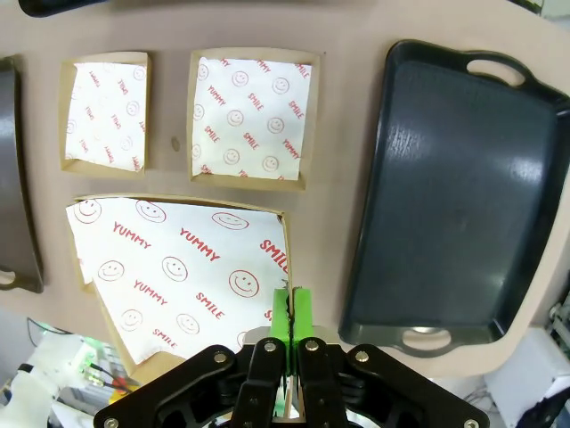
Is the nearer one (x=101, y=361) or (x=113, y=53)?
(x=113, y=53)

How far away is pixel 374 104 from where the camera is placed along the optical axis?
332 mm

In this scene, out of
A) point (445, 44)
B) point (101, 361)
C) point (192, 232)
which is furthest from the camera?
point (101, 361)

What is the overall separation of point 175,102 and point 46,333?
706 mm

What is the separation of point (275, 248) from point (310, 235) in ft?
0.841

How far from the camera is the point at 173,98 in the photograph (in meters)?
0.337

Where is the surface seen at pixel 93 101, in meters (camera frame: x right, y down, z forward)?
(-0.240, -0.149, 0.335)

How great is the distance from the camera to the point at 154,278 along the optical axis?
157 mm

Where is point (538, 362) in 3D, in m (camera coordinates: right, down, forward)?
(1.381, 0.776, 1.253)

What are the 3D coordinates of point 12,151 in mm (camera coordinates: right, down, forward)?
(-423, -107, 360)

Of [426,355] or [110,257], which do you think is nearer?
[110,257]

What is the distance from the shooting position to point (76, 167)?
0.357 meters

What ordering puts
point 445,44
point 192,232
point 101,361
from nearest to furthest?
point 192,232 < point 445,44 < point 101,361

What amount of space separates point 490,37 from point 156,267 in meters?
0.417

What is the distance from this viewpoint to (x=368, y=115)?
0.337 metres

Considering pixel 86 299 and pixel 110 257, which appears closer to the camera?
pixel 110 257

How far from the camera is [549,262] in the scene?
0.397 m

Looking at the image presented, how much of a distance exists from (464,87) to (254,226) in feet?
1.051

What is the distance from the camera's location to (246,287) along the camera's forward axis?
0.504 feet

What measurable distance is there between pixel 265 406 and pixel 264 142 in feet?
1.007

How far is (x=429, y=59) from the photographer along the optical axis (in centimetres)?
29.8

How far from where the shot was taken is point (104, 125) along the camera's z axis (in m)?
0.347

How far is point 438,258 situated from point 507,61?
0.263 m
